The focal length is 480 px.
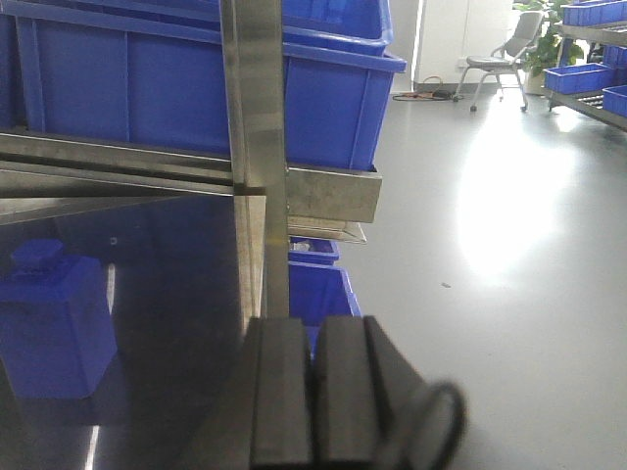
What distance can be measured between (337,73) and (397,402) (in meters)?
0.565

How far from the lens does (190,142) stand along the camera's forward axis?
0.619m

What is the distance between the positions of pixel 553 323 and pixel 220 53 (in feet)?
4.811

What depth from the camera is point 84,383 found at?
0.904 ft

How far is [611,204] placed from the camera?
2.492 metres

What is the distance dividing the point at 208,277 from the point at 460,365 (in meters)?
1.211

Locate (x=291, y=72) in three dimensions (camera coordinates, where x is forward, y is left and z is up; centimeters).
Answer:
(59.8, 2.5, 17.9)

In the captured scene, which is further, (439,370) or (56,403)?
(439,370)

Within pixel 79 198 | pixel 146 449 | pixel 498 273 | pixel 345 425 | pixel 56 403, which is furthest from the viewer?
pixel 498 273

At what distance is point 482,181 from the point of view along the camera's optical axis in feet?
9.143

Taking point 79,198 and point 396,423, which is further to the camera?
point 79,198

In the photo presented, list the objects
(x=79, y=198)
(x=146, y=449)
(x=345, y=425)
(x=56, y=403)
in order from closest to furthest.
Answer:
(x=345, y=425) → (x=146, y=449) → (x=56, y=403) → (x=79, y=198)

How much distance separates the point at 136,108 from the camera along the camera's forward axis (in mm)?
598

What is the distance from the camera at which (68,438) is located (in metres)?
0.252

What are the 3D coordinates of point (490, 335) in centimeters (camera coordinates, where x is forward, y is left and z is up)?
(154.5, -56.6, -37.3)

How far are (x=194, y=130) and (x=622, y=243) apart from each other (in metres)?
2.121

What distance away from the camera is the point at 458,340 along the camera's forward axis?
1527 mm

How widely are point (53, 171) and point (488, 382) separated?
48.44 inches

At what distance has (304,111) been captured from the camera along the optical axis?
62.2cm

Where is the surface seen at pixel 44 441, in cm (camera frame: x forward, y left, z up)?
(25.0, 13.7, -11.4)

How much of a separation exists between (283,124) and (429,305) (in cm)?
129.2

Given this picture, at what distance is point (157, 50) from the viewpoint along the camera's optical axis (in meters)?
0.571
